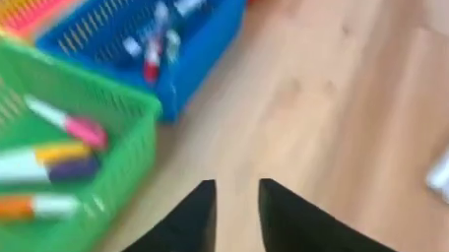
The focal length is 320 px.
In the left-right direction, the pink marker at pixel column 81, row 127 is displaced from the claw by 106 millimeters to the left.
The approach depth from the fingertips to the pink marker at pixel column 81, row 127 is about 126 millimeters.
